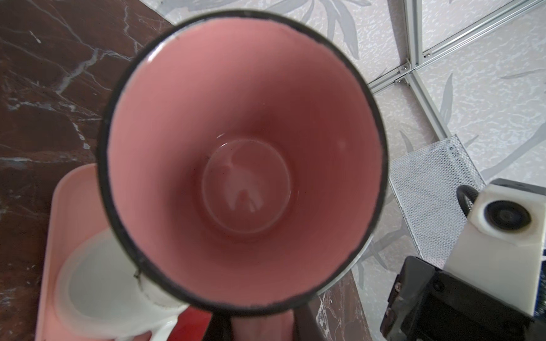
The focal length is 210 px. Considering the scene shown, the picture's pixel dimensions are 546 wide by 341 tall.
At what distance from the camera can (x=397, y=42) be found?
0.603 metres

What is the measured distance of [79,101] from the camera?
0.705ft

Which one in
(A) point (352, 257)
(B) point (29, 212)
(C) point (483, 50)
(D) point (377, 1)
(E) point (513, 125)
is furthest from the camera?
(C) point (483, 50)

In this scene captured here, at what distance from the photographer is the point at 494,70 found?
1.905 ft

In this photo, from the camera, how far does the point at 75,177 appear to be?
18.5 cm

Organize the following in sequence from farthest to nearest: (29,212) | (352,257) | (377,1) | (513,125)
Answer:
(513,125) > (377,1) > (29,212) > (352,257)

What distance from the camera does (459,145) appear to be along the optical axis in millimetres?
507

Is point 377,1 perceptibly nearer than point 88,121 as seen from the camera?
No

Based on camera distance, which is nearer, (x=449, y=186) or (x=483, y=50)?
(x=449, y=186)

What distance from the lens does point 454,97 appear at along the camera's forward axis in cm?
62.1

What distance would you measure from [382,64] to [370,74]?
1.67 inches

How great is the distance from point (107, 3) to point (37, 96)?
0.583 feet

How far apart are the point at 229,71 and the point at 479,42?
2.823 ft

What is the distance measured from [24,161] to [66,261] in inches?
3.36

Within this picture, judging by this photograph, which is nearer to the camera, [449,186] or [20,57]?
[20,57]

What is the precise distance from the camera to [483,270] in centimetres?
15.8

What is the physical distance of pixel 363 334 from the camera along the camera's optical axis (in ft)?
1.889

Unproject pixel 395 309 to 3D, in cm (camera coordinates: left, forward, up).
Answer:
(-9.3, 16.3, -10.0)

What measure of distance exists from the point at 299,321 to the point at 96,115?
276 mm

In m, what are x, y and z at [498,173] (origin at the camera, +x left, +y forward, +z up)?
(-0.587, 0.555, -0.006)

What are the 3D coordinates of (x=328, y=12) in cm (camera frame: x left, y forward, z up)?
(-12.4, 47.3, 33.7)

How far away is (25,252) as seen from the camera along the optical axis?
15.4 centimetres

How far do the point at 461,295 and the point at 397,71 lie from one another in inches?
27.92
